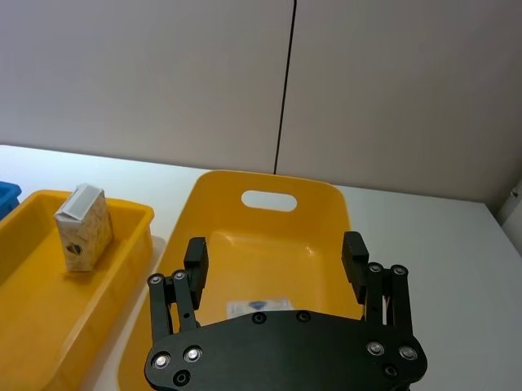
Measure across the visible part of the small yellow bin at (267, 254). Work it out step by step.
Real size ≈ 17.3 cm
Edges: (255, 173), (260, 299)
Size in pixels = sqrt((260 - 255)^2 + (299 - 173)^2) = 126 px
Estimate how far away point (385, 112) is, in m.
0.549
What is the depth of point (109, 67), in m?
0.535
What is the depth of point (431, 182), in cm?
64.3
